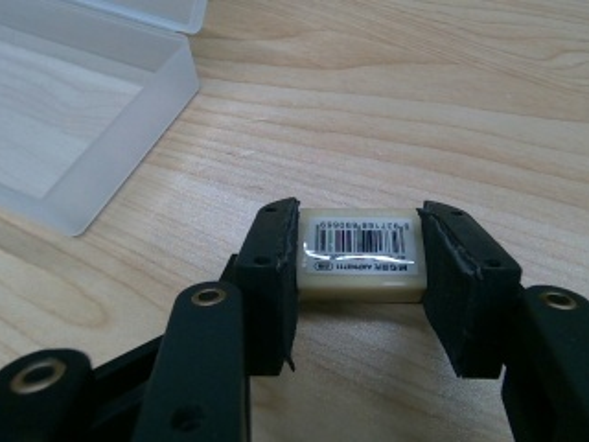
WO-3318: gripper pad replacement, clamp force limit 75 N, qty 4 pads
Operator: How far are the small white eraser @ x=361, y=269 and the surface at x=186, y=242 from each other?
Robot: 5.5 cm
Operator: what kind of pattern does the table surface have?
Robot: light wood grain
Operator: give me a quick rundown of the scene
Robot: A black two-finger gripper is holding a small off-white block with a barcode label, probably an eraser. It's over a light wood-grain tabletop. An open translucent plastic box sits at the upper left.
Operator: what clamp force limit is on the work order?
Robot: The clamp force limit is 75 N.
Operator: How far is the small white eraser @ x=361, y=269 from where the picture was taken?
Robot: 8.8 cm
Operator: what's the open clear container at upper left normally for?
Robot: storing small items
